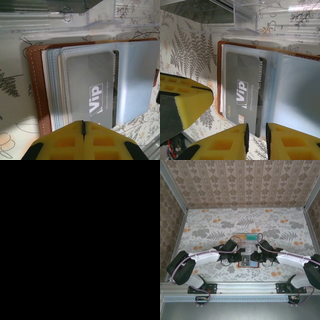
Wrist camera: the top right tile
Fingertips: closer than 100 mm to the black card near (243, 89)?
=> yep
